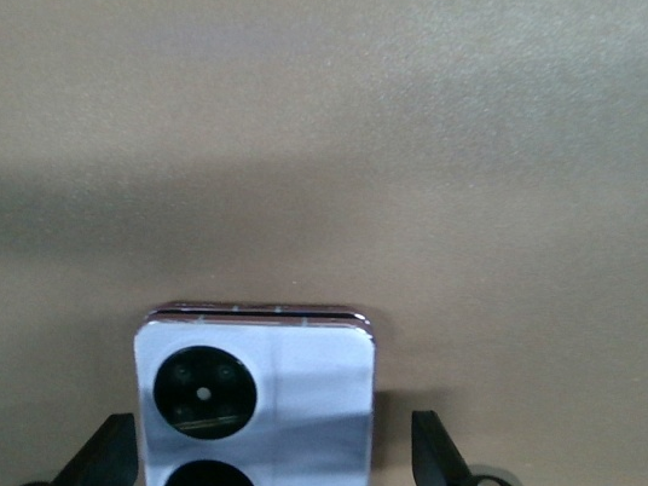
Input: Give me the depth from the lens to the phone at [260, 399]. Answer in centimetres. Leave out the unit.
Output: 13.5
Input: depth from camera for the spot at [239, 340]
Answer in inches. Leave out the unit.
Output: 5.2
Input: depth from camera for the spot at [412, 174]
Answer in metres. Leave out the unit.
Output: 0.141
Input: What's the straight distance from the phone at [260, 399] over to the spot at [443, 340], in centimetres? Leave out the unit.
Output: 6.1
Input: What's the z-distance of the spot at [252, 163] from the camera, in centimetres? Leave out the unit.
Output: 14.0
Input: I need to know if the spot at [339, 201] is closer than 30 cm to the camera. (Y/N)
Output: Y
